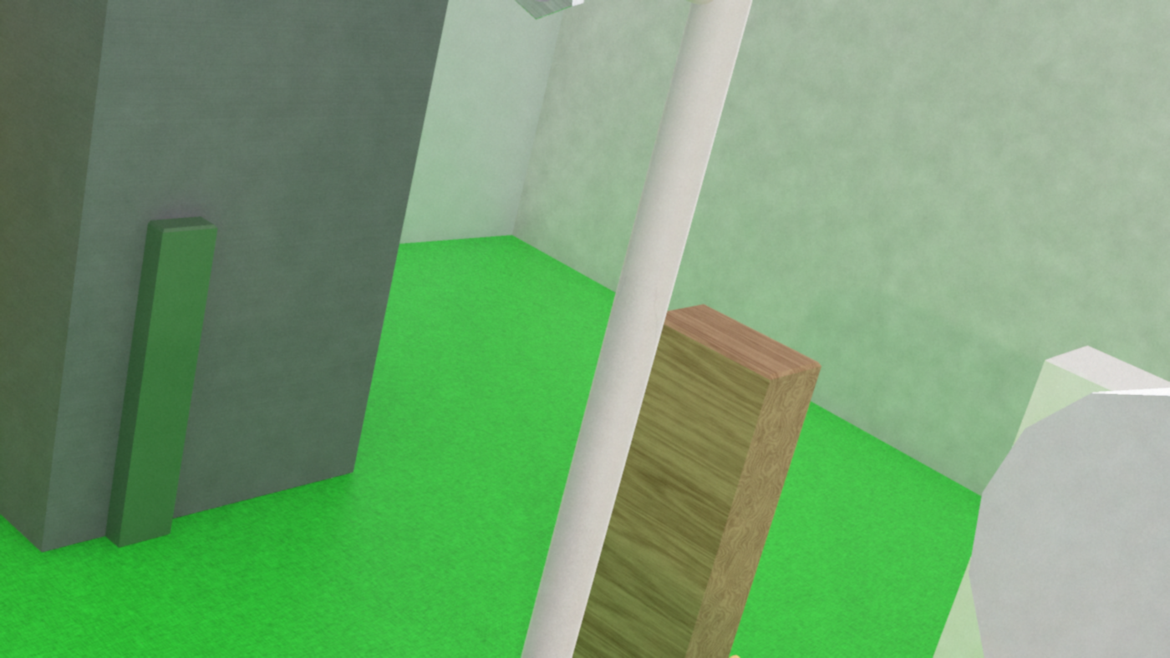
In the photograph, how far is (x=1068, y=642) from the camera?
1.228 feet

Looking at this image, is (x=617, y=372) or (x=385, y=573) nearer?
(x=617, y=372)

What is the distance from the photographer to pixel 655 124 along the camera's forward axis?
142.63 inches

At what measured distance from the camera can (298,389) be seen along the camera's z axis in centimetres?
237.5

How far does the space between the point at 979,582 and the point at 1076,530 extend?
0.036 metres

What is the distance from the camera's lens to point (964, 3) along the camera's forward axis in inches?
119.10

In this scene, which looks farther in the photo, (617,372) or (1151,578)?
(1151,578)

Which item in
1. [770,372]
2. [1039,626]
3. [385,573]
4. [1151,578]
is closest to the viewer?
[1151,578]

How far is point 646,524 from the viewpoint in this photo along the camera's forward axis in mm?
1688

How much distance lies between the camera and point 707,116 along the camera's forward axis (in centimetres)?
24.8

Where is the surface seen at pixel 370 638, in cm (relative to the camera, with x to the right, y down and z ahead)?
(-30.7, 44.3, 212.1)

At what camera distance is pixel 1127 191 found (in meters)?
2.832

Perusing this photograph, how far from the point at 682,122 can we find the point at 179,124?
1851 millimetres

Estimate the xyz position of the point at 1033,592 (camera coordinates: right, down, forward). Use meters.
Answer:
(0.116, 0.068, 0.383)

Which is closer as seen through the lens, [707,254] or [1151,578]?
[1151,578]

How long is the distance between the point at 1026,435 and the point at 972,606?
5.385 ft

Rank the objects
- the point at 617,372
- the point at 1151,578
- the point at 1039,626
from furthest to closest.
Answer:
the point at 1039,626, the point at 1151,578, the point at 617,372

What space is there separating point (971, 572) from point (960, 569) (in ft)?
8.118

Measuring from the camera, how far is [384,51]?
221.5cm

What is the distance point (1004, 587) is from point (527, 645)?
0.160 meters

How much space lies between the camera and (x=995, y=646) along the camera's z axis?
39.3 centimetres

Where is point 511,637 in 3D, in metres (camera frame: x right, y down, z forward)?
(-0.110, 0.460, 2.207)
